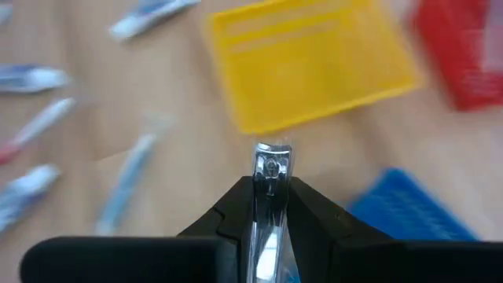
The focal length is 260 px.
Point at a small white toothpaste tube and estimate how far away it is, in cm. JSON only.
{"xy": [25, 79], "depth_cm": 24.0}
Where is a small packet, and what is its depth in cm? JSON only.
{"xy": [23, 192], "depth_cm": 21.6}
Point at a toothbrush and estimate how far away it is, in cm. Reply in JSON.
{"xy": [56, 110], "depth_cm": 24.8}
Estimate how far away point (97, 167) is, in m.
0.240
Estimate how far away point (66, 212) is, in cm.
22.9
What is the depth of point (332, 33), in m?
0.272
